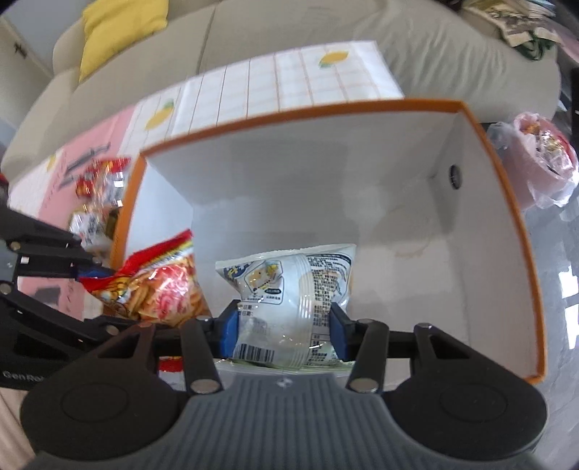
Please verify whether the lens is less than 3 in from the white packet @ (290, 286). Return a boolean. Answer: false
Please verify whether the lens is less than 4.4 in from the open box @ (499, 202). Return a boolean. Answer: false
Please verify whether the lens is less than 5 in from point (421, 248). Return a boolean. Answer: false
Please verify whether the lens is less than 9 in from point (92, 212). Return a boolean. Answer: false
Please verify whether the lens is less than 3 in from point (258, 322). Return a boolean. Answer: false
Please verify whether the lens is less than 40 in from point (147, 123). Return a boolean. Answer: true
